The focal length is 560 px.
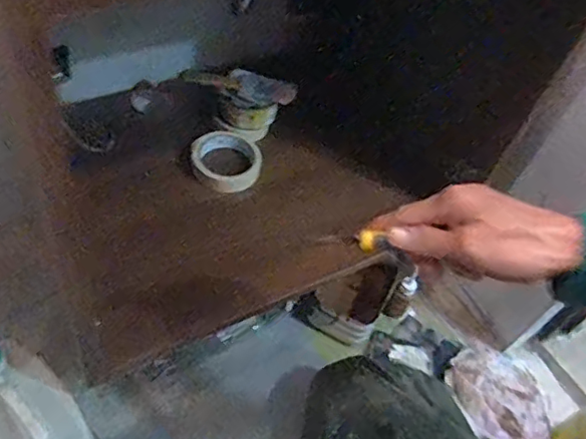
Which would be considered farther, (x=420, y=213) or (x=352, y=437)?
(x=352, y=437)

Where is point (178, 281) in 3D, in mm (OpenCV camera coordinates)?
(-183, 95, 877)

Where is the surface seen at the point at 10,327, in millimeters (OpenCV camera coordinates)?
(-410, 156, 790)

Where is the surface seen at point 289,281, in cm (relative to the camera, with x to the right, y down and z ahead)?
(-1.1, 9.7, 93.4)

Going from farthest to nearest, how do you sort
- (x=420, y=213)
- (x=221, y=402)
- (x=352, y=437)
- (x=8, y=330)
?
1. (x=221, y=402)
2. (x=8, y=330)
3. (x=352, y=437)
4. (x=420, y=213)

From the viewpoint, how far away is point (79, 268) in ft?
2.76

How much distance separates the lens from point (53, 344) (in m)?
0.81

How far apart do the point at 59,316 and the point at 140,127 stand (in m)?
0.31

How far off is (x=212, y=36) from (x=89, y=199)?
31.5cm

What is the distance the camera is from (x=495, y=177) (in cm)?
85.4

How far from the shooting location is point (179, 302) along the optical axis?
878 millimetres

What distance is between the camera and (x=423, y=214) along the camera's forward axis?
442 millimetres

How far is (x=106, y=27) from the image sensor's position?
0.75 metres

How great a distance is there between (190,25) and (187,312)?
1.429ft

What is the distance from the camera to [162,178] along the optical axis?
86.4 centimetres

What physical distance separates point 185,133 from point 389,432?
0.49 metres

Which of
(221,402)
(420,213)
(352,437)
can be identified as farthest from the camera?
(221,402)

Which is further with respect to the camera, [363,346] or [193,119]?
[363,346]

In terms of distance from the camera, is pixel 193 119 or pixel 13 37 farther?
pixel 193 119

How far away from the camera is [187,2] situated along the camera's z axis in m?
0.75

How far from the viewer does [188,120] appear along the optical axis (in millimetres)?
838

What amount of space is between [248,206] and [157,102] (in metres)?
0.22

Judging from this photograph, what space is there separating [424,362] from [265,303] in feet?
0.92
